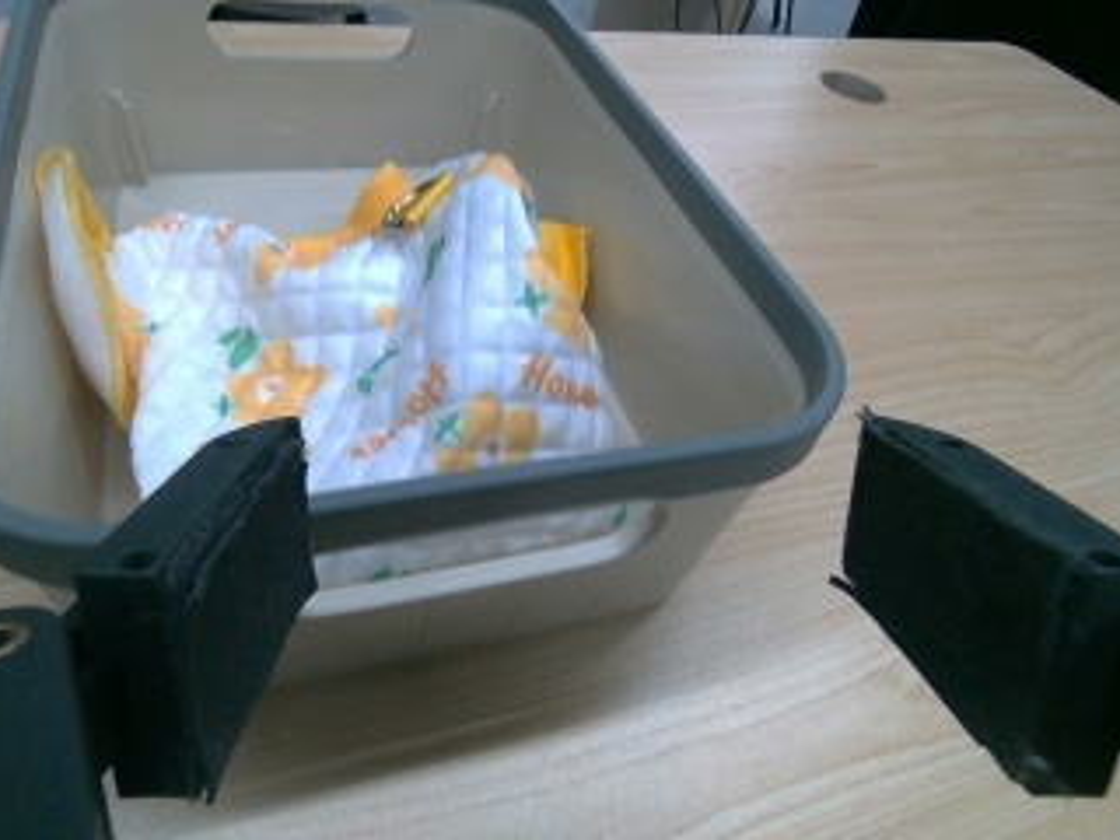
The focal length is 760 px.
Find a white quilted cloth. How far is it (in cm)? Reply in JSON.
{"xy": [411, 337], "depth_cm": 19.0}
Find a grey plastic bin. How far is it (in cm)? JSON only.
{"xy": [120, 82], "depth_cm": 30.0}
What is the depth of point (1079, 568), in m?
0.065
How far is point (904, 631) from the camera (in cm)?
8.8
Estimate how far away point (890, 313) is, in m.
0.356
